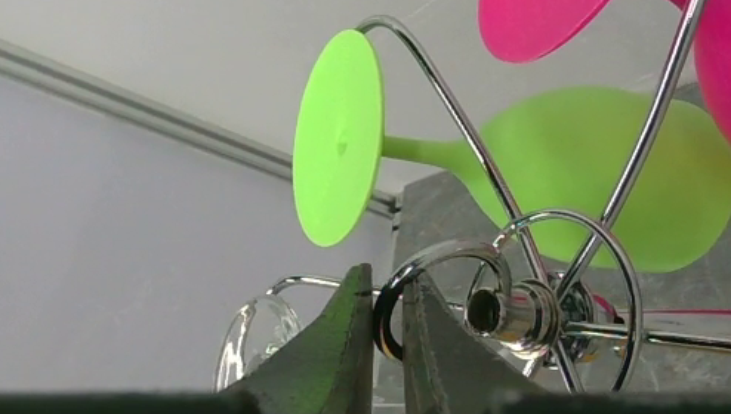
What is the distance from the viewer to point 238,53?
69.3 centimetres

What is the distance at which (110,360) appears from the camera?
0.75 meters

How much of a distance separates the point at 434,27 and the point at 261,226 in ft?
1.35

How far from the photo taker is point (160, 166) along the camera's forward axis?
0.83 meters

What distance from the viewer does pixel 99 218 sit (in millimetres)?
778

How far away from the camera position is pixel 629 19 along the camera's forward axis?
0.55 m

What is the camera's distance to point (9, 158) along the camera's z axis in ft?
2.42

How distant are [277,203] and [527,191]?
0.71 meters

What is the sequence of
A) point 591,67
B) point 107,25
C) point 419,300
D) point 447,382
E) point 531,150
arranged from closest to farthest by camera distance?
point 447,382, point 419,300, point 531,150, point 591,67, point 107,25

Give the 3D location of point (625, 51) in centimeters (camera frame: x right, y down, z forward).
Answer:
(24.4, -14.6, 58.6)

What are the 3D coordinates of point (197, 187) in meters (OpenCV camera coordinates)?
(-0.220, -0.026, 0.856)

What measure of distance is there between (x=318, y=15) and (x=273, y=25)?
53 millimetres

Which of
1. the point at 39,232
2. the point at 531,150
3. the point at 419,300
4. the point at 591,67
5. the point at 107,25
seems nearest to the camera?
the point at 419,300

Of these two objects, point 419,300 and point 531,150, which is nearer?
point 419,300

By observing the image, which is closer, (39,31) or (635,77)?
(635,77)

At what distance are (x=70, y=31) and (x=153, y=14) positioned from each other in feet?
0.38

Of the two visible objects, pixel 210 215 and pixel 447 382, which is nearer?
pixel 447 382

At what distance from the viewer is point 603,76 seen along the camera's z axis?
24.68 inches

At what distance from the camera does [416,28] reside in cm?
60.6

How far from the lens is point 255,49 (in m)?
0.68

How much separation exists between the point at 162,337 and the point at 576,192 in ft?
2.18

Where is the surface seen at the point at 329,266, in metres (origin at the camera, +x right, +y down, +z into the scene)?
(-0.051, 0.088, 0.943)

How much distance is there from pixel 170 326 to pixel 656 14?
63.7cm
